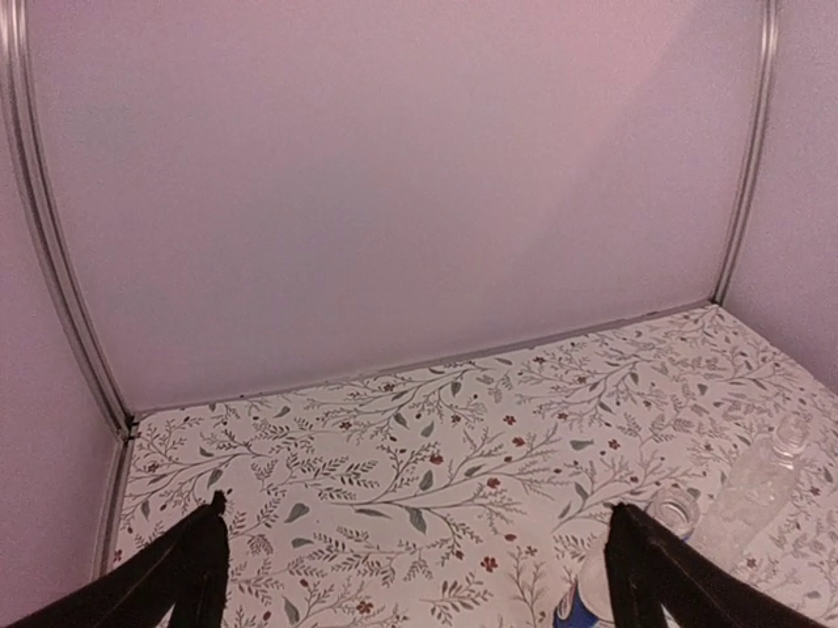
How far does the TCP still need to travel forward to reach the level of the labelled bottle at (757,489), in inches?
4.7 inches.
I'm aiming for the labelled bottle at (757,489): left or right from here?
For the labelled bottle at (757,489), it's right.
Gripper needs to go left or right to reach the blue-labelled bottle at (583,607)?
I'm going with right.
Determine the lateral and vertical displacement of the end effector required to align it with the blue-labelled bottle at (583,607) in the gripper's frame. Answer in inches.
Move 4.4 inches to the right and 7.7 inches down.
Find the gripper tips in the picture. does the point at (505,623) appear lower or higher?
The point at (505,623) is lower in the picture.
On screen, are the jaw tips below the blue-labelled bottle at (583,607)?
No.
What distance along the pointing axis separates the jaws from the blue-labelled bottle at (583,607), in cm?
It's 6.7 centimeters.
